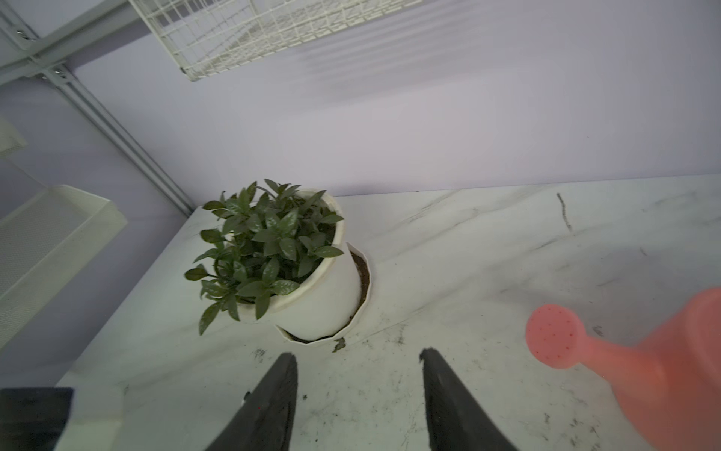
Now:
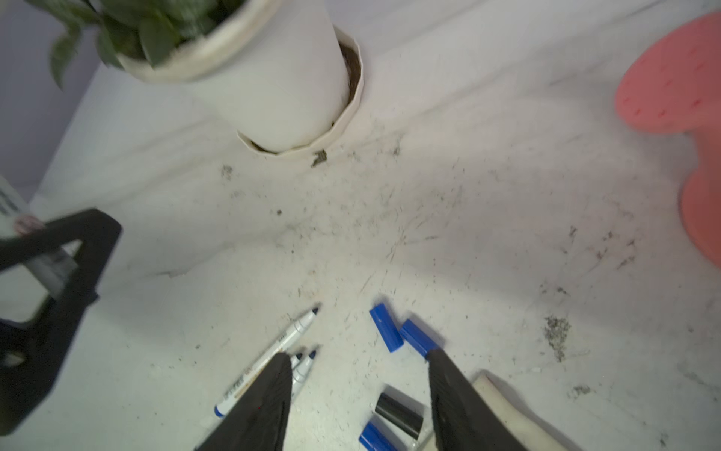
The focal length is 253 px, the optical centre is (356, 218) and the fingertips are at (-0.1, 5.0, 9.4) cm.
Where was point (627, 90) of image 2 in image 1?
[530, 335]
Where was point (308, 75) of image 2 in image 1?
[337, 294]
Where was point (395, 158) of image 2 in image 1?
[399, 346]
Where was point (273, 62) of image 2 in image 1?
[319, 295]
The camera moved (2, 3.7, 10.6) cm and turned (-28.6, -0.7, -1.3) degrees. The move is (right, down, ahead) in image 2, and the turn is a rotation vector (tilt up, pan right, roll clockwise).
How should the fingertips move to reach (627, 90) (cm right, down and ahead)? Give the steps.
Same point in image 1: (530, 335)
Lens distortion: small, but non-square pixels can throw off triangulation
Estimated depth: about 11.3 cm
Right of the camera: about 12.2 cm
Down from the camera: about -5.4 cm
Offset = (right, down, depth) - fingertips = (12.2, -5.4, 11.3) - (-0.1, 5.0, 9.4) = (12.3, -10.4, 1.9) cm
If I closed now, would that point be between the fingertips? no
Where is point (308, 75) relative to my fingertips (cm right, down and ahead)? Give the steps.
Same point in image 1: (337, 294)
Lens distortion: small, but non-square pixels can throw off triangulation
Estimated depth: about 20.7 cm
Right of the camera: about -3.9 cm
Down from the camera: about -11.0 cm
Offset = (right, down, depth) - fingertips = (-3.9, -11.0, 20.7) - (-0.1, 5.0, 9.4) = (-3.8, -16.0, 11.3) cm
If I closed now, would that point be between the fingertips? no
